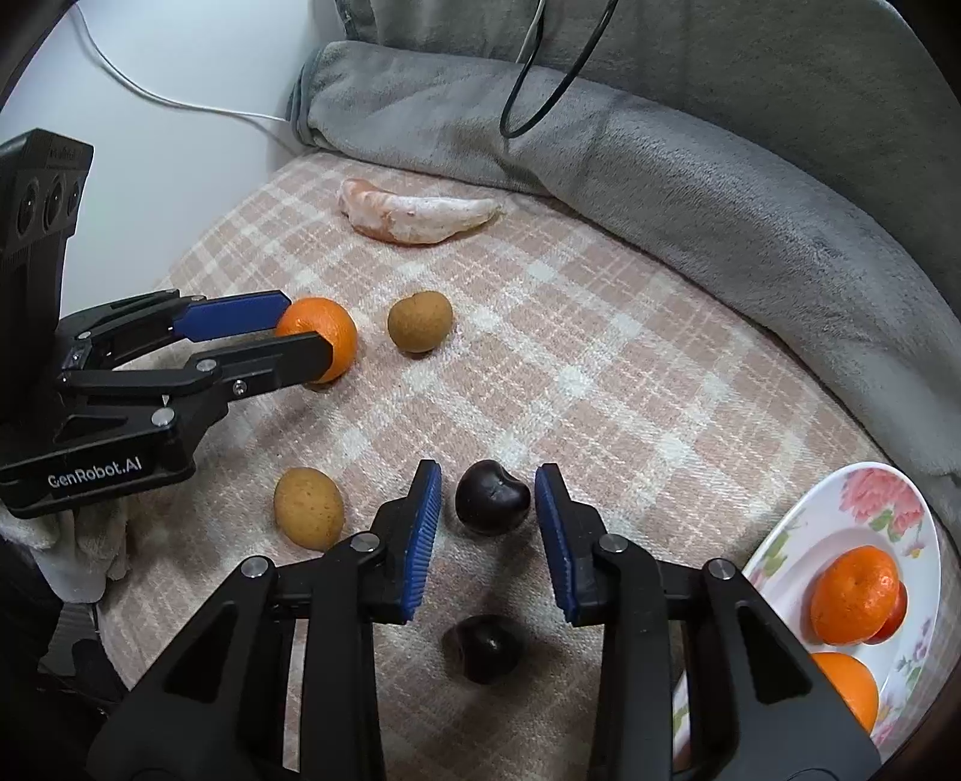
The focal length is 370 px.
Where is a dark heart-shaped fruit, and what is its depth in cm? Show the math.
Location: (492, 503)
Opposite edges: (461, 478), (520, 524)
Span in the image = √((520 - 461)² + (524 - 478)²) = 75 px
True span ≈ 2.4 cm
Depth = focal length · true span / span in the image = 370 · 2.4 / 75 = 11.8 cm
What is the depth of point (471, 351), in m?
0.156
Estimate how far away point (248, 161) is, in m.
0.250
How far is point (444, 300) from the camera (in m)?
0.149
